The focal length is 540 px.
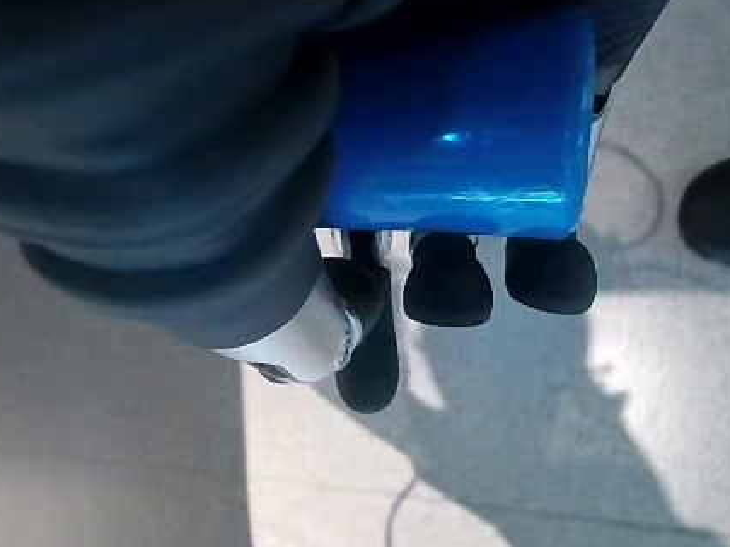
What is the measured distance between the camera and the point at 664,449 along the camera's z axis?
36.5cm

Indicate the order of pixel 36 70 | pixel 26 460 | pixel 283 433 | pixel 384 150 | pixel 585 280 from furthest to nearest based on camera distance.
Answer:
pixel 26 460 → pixel 283 433 → pixel 585 280 → pixel 384 150 → pixel 36 70

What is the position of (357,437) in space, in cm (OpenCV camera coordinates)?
(-0.6, 13.2, 41.9)

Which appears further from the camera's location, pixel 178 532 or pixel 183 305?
pixel 178 532

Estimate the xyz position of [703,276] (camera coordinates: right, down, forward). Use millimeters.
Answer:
(230, 3, 361)

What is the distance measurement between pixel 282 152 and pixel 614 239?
35.6 cm

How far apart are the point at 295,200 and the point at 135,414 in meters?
0.484

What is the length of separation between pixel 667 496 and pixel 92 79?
436 mm

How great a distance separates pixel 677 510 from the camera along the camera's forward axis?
36.3 centimetres

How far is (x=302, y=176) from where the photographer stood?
7.6 cm

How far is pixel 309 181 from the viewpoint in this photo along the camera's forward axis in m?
0.077

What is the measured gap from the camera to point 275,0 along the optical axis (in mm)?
55

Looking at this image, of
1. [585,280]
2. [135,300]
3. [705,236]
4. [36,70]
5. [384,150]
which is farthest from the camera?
[705,236]

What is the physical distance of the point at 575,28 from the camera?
86 millimetres

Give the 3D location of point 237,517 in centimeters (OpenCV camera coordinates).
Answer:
(-11.2, 21.5, 45.6)

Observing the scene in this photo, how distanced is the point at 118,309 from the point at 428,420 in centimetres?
35.8

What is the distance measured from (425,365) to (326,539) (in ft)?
0.566

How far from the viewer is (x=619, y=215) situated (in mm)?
369

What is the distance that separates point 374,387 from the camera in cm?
13.7

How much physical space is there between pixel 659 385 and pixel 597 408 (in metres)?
0.044

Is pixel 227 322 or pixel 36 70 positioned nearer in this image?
pixel 36 70

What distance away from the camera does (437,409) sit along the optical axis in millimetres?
401

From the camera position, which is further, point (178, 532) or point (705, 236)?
point (178, 532)
